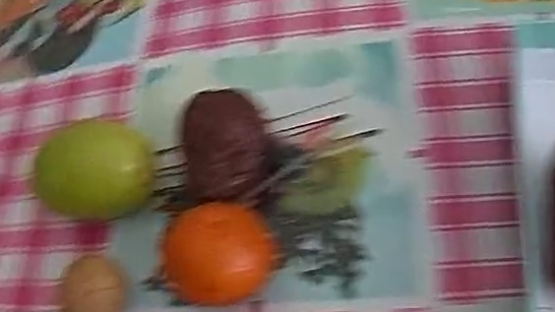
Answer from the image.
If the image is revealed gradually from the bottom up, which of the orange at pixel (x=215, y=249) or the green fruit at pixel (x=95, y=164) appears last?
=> the green fruit
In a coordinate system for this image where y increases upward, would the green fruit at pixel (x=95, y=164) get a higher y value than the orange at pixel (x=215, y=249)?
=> yes
